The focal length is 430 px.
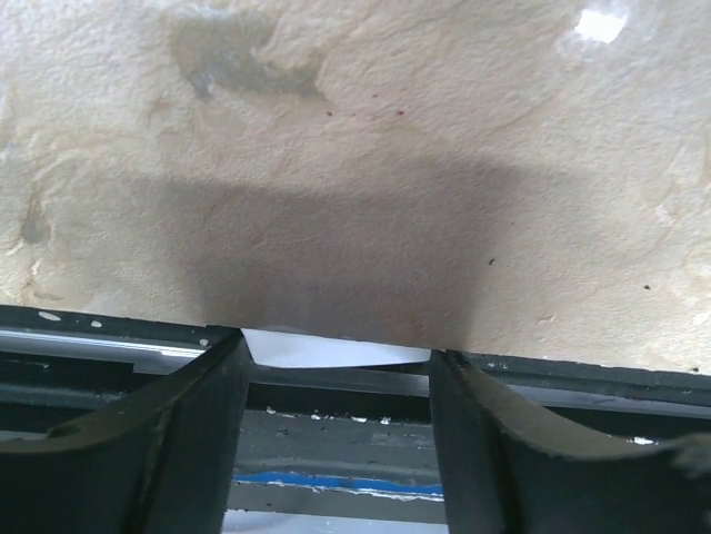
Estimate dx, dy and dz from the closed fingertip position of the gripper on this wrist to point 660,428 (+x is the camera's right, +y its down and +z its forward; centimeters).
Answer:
(11.5, 3.2, 0.6)

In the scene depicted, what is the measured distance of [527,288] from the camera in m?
0.098

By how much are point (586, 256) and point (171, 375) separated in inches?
3.75

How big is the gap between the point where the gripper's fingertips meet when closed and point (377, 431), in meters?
0.034

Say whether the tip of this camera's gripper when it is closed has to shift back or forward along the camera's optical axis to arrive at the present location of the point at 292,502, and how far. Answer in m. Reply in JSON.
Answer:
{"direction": "forward", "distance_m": 0.055}

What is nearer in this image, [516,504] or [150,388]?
[516,504]

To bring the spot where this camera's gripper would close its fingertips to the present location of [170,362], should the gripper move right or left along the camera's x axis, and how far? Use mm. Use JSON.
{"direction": "left", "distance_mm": 54}

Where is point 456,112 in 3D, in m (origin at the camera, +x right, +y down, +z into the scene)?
(0.015, -0.025, 0.067)

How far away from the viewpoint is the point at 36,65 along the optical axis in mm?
63

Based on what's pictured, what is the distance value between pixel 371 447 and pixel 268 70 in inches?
5.43

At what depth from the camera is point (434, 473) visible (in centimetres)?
17.9

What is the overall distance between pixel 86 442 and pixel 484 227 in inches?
2.95

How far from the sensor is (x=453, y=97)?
0.214ft

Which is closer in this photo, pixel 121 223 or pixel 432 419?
pixel 121 223

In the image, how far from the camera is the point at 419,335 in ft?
0.370

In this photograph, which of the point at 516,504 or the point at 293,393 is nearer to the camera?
the point at 516,504

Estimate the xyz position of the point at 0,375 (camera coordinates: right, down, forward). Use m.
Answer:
(-0.115, 0.033, 0.136)

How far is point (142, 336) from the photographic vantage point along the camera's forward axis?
132 millimetres

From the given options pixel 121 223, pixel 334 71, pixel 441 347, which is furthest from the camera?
pixel 441 347

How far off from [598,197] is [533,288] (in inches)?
1.04

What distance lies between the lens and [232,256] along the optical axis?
0.093 meters

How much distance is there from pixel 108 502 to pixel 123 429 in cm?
1.1

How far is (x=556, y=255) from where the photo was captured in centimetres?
9.0

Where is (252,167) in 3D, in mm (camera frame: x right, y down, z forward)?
(-19, -18, 76)

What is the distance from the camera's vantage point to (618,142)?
7.0 cm

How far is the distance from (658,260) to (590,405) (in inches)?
3.17

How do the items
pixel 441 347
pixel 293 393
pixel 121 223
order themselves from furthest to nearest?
pixel 293 393 → pixel 441 347 → pixel 121 223
